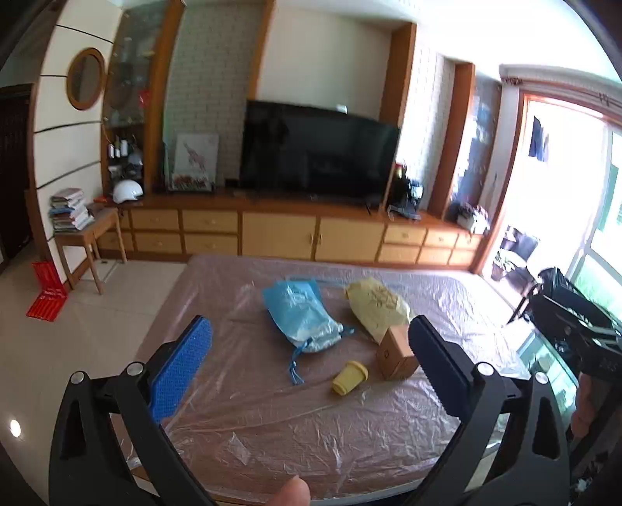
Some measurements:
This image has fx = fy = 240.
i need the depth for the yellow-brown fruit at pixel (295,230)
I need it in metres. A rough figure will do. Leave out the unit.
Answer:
Not in frame.
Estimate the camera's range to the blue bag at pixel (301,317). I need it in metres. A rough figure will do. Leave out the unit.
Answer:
0.33
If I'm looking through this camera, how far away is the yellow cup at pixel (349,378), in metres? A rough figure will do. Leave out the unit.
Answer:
0.27
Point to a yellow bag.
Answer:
(377,308)
